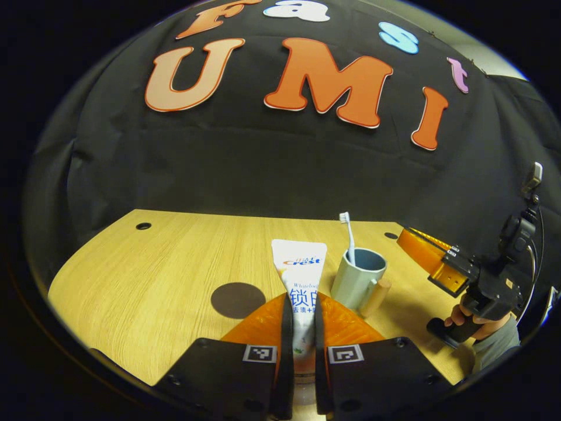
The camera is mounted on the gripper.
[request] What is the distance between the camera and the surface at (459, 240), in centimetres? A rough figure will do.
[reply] Estimated at 75 cm.
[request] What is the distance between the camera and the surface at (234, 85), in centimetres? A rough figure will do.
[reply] Estimated at 42 cm.
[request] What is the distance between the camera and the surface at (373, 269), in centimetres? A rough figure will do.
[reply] Estimated at 31 cm.
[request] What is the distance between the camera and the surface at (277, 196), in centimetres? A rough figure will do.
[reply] Estimated at 62 cm.
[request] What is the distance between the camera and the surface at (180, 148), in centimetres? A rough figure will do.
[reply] Estimated at 51 cm.
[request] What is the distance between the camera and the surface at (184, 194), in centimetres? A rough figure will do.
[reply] Estimated at 58 cm.
